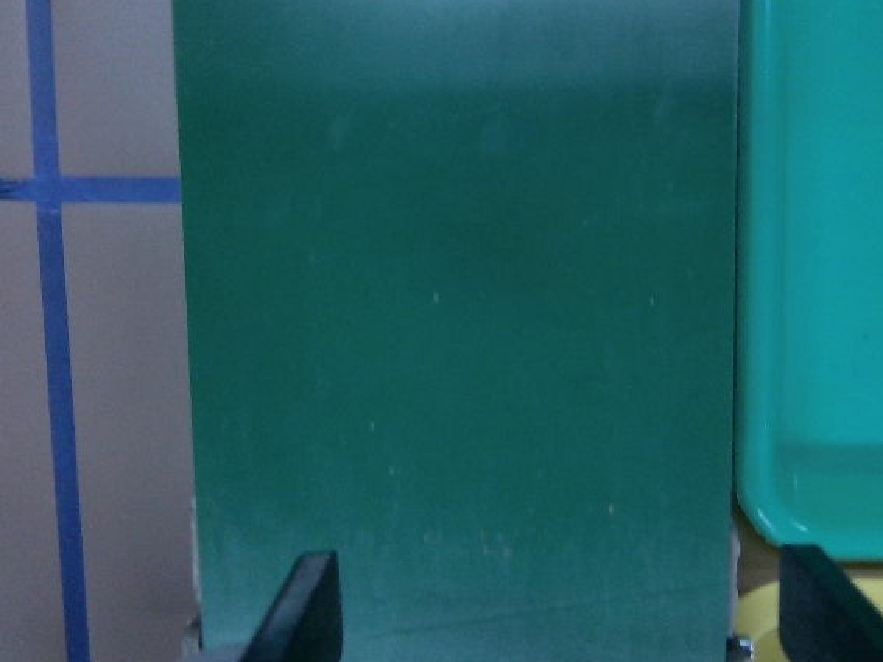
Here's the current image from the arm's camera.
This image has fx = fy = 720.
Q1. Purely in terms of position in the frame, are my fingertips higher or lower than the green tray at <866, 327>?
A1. Lower

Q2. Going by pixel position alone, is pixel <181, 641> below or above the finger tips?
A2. Below

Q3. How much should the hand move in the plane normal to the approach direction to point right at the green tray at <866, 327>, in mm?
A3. Right 116mm / up 39mm

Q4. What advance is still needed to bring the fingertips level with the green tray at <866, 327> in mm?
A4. 99mm

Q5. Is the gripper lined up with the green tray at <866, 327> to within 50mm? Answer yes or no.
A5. No

